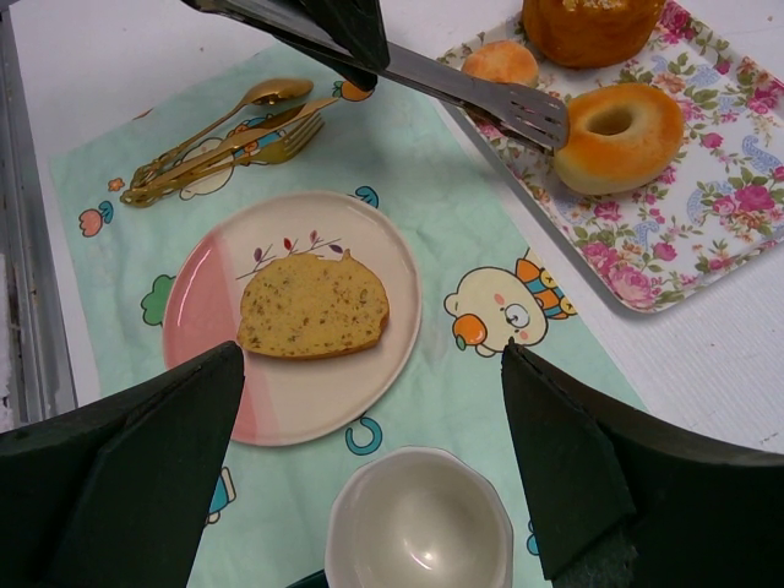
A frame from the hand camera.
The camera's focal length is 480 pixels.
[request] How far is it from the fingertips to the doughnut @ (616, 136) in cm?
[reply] 28.5 centimetres
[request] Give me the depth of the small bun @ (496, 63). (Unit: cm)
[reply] 39.3 centimetres
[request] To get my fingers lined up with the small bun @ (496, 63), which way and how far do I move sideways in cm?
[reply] right by 9.0 centimetres
